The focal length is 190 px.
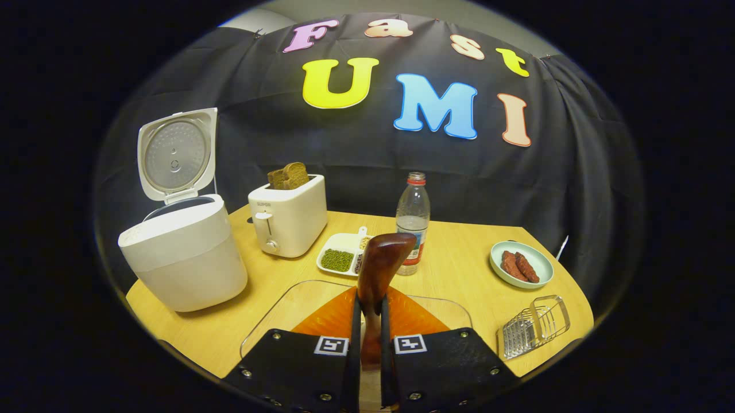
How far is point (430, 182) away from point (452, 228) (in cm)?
23.3

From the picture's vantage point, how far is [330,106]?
1.972 feet

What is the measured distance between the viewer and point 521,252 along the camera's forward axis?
37.9 centimetres

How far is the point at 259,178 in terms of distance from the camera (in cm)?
72.4

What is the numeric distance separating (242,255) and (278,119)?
2.029 ft

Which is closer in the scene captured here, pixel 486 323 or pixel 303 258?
pixel 486 323

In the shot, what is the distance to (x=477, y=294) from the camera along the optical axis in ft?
0.938

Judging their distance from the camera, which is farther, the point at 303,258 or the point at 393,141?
the point at 393,141

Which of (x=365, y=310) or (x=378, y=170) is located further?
(x=378, y=170)

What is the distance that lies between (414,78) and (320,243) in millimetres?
766

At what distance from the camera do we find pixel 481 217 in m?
0.724

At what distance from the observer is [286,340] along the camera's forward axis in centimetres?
5.8

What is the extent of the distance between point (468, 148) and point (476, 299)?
0.624m

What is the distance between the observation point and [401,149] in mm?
660

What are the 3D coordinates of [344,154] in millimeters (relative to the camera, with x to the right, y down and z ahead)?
(-94, -248, 680)

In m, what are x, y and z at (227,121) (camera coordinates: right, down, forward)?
(-0.695, -0.494, 0.597)

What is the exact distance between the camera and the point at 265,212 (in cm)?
32.2

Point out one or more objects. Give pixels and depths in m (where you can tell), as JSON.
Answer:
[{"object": "toaster", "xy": [288, 216], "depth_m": 0.329}, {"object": "bench", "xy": [459, 269], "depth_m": 0.367}, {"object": "pale plate", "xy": [542, 265]}, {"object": "wire rack", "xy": [534, 327]}, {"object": "plastic bottle", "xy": [412, 221], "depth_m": 0.308}, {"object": "clear glass tray", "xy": [269, 315]}]
